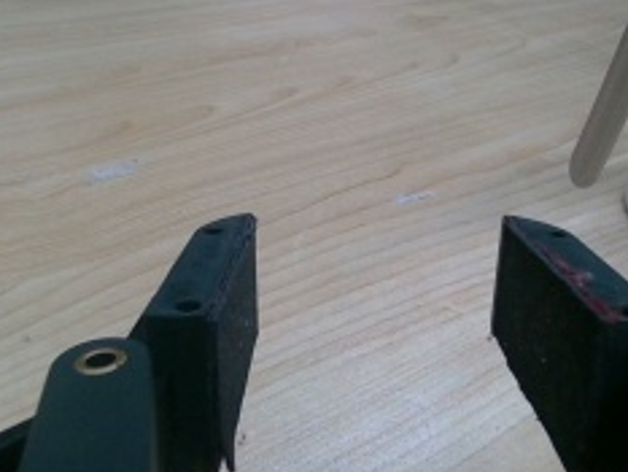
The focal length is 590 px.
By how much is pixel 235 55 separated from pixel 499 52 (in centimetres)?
17.1

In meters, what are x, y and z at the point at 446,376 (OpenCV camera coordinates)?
(0.038, 0.041, 0.170)

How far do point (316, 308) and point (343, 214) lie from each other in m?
0.05

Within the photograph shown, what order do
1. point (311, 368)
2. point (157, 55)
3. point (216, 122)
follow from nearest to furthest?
point (311, 368)
point (216, 122)
point (157, 55)

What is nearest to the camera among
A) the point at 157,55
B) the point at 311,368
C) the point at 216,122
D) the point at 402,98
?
the point at 311,368

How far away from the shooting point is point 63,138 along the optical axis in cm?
26.6

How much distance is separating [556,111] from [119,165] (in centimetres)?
22.5

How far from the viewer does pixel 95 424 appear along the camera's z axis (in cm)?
5.8

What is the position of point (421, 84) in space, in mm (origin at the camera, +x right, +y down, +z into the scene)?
(61, -86, 331)

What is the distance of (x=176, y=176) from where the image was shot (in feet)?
0.81

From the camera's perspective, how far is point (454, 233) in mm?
224

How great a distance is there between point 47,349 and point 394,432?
0.338ft

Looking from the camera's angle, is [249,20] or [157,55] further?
[249,20]

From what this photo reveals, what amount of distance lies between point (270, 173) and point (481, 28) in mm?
246

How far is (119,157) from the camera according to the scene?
25.6 centimetres

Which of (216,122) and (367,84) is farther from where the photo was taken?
(367,84)

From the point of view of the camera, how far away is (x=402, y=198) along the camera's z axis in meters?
0.24

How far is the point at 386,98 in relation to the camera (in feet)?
1.03

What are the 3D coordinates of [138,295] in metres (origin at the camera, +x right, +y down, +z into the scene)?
(-0.057, 0.019, 0.191)

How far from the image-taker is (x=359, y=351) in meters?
0.18

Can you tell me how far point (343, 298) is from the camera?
194mm

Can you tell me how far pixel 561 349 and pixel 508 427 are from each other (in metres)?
0.09

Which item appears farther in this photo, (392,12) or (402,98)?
(392,12)
